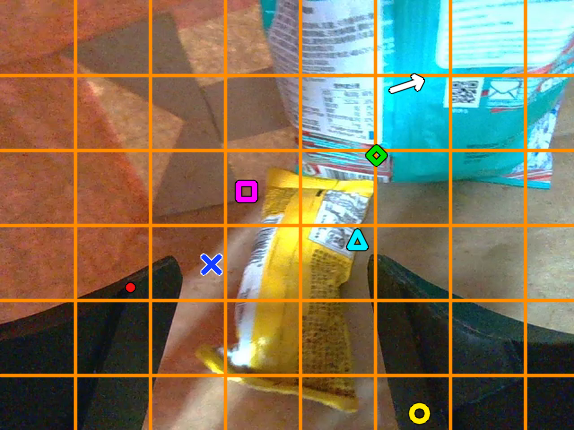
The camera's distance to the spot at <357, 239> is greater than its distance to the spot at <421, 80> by 5 centimetres.
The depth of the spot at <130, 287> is 10 centimetres.
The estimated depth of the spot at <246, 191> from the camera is 22 centimetres.
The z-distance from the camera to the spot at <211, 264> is 20 centimetres.
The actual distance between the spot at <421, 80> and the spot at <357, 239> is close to 8 centimetres.
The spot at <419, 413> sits 9 centimetres from the camera.
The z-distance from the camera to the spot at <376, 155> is 17 centimetres.
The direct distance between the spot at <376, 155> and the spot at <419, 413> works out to 11 centimetres.
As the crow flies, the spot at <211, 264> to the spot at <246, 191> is 5 centimetres.
